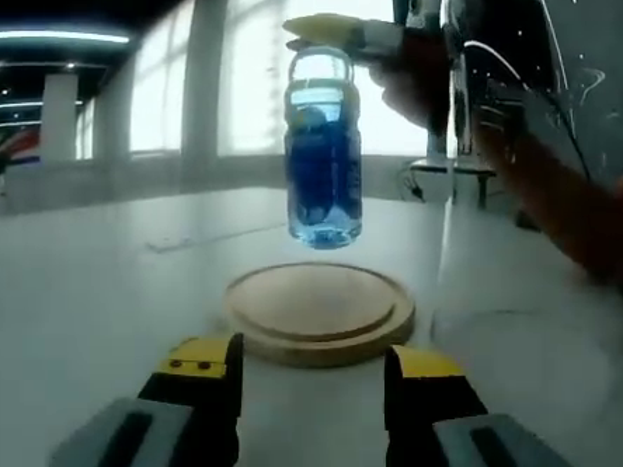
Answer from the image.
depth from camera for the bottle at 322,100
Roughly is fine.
23 cm
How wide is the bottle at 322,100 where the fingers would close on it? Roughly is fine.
6 cm
